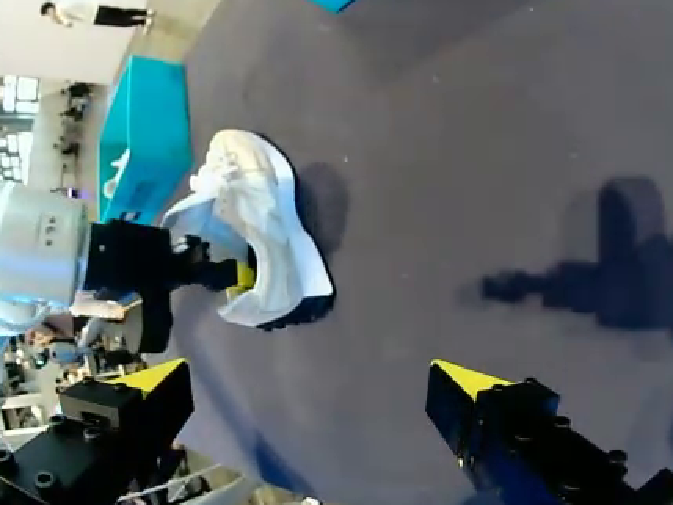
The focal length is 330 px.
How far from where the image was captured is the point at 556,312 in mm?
224

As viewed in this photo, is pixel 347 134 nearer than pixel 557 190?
No

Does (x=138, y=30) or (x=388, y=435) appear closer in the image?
(x=388, y=435)

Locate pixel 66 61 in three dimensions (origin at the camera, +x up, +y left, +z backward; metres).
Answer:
(3.586, 4.959, -3.808)

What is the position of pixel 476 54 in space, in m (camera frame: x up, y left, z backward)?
(0.182, -0.134, -0.247)

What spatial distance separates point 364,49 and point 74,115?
8.505 m

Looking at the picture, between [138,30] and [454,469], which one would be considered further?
[138,30]

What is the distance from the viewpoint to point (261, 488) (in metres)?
1.920

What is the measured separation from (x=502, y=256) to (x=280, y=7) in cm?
48.1

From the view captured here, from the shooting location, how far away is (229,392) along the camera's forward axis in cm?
55.7

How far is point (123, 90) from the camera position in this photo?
24.55 inches

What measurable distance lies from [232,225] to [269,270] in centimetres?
6.3

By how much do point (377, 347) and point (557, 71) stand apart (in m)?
0.323

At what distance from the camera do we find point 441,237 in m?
0.290

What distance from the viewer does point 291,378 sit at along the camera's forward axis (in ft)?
1.431

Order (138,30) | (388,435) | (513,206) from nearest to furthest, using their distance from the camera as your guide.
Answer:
(513,206) < (388,435) < (138,30)

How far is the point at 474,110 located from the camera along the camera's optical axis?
10.15 inches

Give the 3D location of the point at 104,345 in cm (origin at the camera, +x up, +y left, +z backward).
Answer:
(-116.6, 279.7, -317.5)

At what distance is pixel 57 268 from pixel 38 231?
3.2cm

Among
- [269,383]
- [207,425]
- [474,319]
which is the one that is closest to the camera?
[474,319]

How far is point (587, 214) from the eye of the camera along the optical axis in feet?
0.666

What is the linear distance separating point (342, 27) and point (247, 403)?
596 mm

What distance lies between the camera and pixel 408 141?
0.998ft
